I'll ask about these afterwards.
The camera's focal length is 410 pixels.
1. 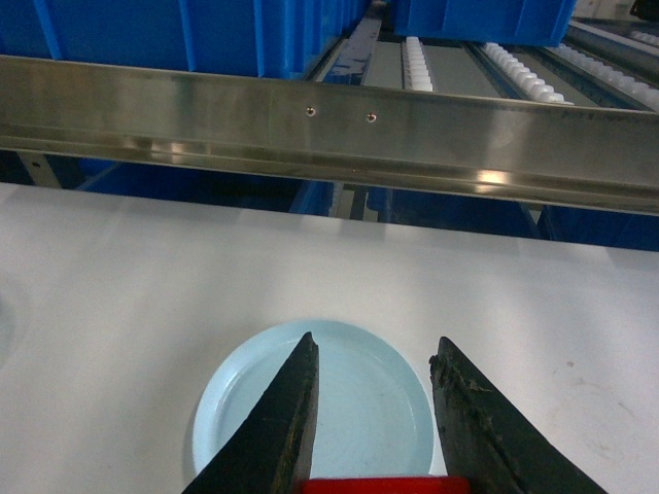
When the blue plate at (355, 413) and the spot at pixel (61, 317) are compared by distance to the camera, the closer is the blue plate at (355, 413).
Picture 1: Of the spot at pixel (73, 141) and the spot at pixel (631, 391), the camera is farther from the spot at pixel (73, 141).
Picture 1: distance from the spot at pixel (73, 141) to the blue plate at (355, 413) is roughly 40.3 centimetres
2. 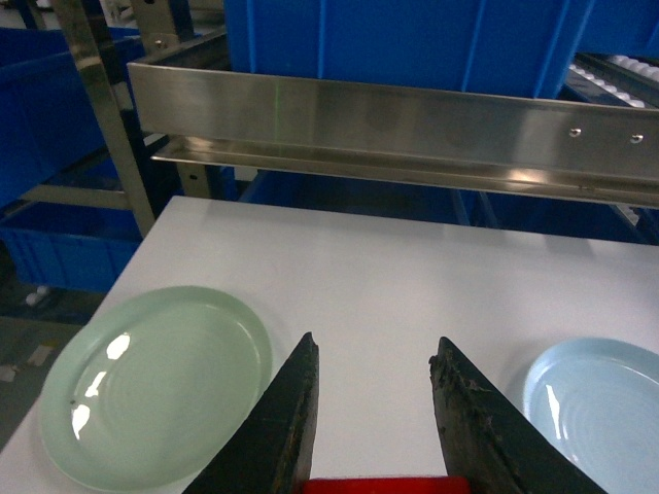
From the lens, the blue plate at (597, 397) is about 35.2 centimetres away.
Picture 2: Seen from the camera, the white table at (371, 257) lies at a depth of 47.0 centimetres.
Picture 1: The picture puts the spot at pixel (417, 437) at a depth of 31.8 centimetres.
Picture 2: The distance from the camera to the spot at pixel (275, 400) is 7.4 centimetres.
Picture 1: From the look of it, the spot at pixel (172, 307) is 40.7 centimetres from the camera.
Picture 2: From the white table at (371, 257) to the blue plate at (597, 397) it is 25.2 centimetres.
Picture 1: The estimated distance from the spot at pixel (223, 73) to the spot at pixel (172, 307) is 23.0 centimetres.
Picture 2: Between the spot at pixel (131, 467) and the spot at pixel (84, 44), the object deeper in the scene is the spot at pixel (84, 44).
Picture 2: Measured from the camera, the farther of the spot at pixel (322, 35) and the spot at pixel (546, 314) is the spot at pixel (546, 314).
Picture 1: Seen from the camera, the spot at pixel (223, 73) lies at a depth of 37.5 centimetres.
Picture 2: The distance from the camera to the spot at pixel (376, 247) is 48.2 centimetres.
